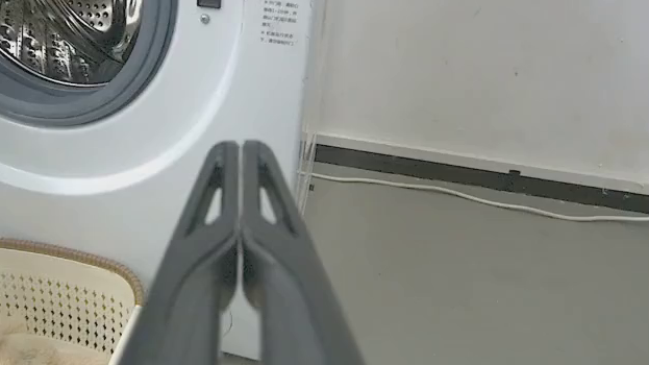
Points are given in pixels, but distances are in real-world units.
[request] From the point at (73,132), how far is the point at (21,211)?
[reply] 14 cm.
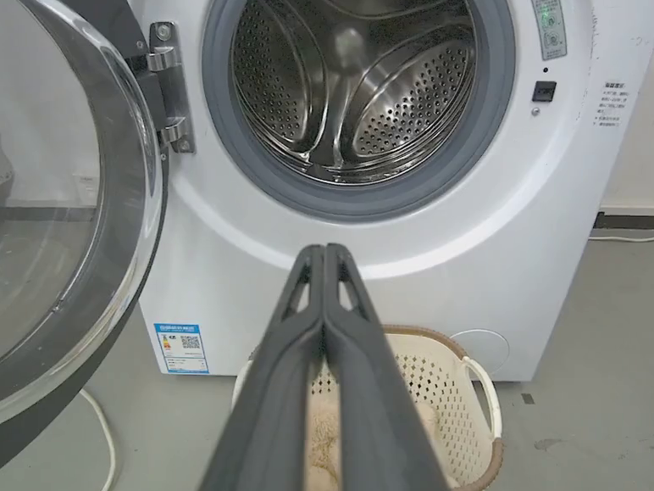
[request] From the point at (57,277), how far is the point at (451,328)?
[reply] 49 cm.
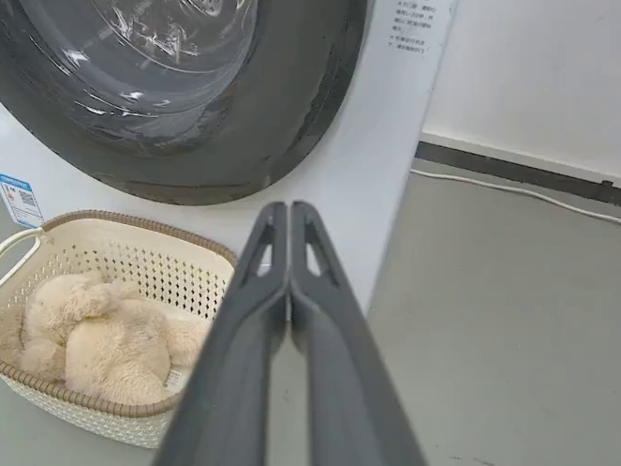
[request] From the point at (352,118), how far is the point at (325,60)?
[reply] 8 cm.
